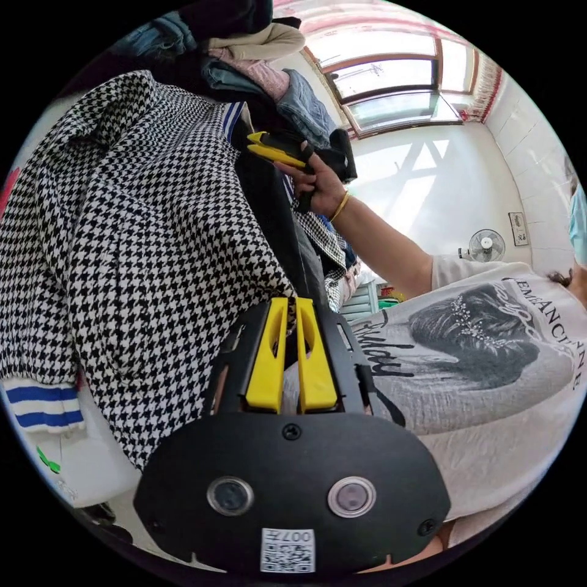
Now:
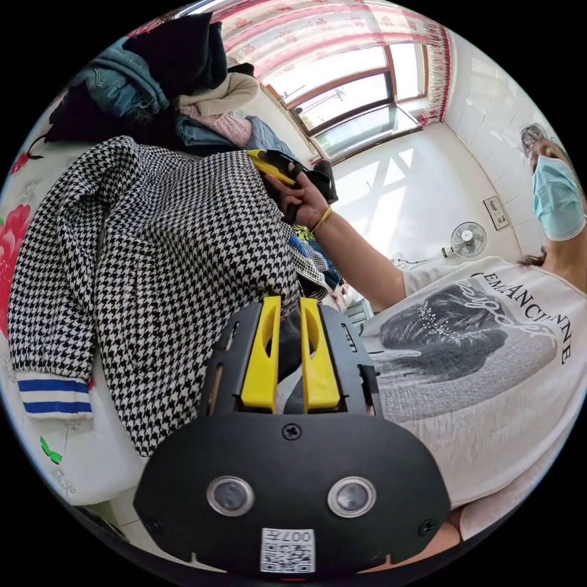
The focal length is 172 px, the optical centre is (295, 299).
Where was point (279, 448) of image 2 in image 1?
on the gripper
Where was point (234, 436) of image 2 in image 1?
on the gripper
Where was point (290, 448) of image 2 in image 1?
on the gripper
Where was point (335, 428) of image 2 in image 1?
on the gripper
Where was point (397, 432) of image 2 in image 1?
on the gripper
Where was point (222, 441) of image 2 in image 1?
on the gripper
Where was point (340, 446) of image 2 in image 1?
on the gripper
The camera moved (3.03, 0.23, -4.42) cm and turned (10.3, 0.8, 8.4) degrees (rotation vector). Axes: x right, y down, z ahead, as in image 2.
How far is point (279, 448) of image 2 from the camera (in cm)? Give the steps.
In image 1: it moves with the camera, so can't triangulate
Depth by eye ≈ 4.1 cm
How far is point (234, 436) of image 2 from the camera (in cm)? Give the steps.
In image 1: it moves with the camera, so can't triangulate
Depth by eye ≈ 4.3 cm
